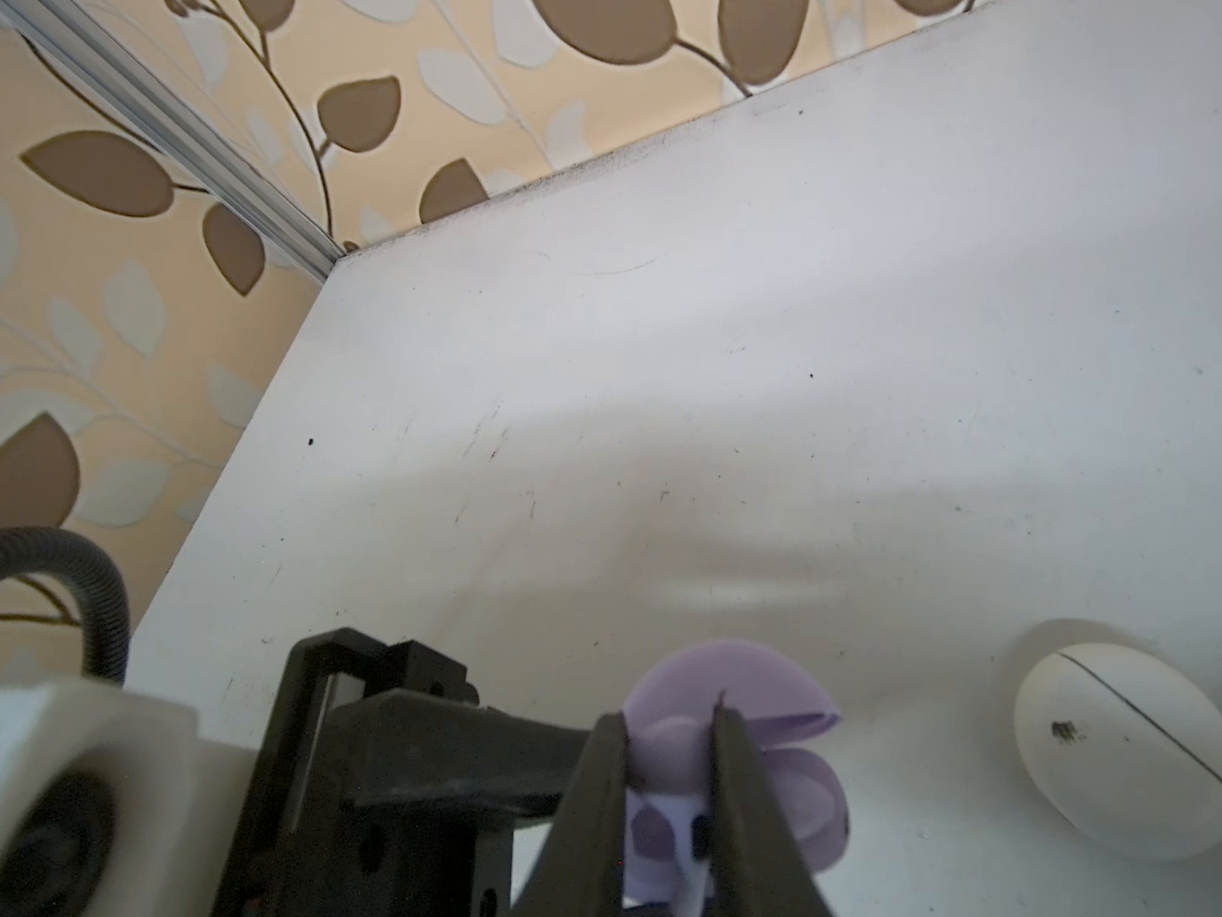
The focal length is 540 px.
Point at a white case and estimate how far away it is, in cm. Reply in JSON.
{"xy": [1127, 747], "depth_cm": 14.5}
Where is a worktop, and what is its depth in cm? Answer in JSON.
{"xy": [795, 345], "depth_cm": 28.4}
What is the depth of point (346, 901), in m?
0.10
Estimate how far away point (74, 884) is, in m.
0.06
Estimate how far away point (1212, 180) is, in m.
0.23
